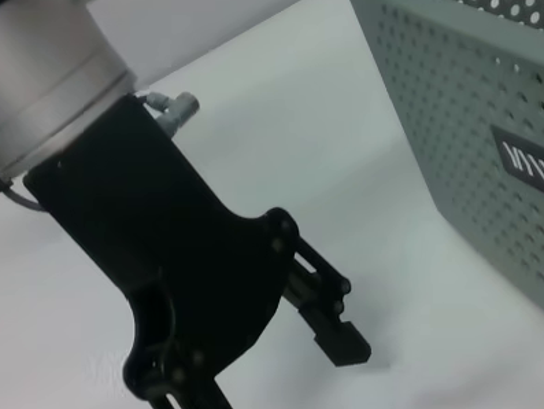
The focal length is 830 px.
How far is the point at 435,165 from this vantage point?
0.37 metres

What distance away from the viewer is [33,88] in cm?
24.2

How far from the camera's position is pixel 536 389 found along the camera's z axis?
325 millimetres

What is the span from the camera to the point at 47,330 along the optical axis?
20.15 inches

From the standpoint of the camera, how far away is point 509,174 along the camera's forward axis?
0.970ft

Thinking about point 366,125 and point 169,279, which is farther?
point 366,125

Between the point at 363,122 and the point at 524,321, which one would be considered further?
the point at 363,122

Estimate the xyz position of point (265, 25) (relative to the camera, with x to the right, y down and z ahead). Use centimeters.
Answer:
(-0.6, -16.2, 75.4)

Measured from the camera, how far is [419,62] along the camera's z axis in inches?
12.49

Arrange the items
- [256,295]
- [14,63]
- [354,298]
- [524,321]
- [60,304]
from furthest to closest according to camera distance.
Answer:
1. [60,304]
2. [354,298]
3. [524,321]
4. [256,295]
5. [14,63]

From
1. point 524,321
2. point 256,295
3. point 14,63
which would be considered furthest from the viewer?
point 524,321

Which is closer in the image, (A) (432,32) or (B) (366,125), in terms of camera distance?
(A) (432,32)

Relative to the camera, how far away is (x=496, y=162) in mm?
299

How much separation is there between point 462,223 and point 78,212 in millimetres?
198

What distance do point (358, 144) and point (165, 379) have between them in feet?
0.95

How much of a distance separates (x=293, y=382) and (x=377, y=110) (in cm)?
22.3

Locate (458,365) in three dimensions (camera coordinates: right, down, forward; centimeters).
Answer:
(7.9, 6.9, 35.1)

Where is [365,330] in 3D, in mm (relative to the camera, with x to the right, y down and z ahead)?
(44, 60, 392)

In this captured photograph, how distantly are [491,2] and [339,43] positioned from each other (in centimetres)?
23.9

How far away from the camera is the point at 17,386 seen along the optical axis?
47.9 centimetres

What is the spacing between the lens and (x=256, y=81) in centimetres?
66.4

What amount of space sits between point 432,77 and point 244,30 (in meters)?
0.49

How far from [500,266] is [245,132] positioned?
277 millimetres
